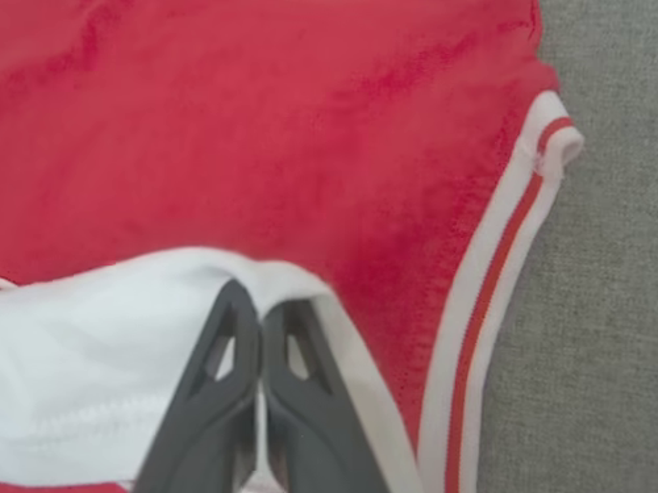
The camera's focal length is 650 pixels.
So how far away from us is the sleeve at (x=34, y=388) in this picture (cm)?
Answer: 14.3 cm
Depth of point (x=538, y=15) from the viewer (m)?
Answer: 0.188 m
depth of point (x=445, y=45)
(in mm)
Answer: 191 mm
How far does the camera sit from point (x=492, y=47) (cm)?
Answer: 18.4 cm
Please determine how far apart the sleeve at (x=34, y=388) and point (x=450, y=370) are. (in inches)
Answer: 4.0 in
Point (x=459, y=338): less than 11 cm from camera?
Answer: no
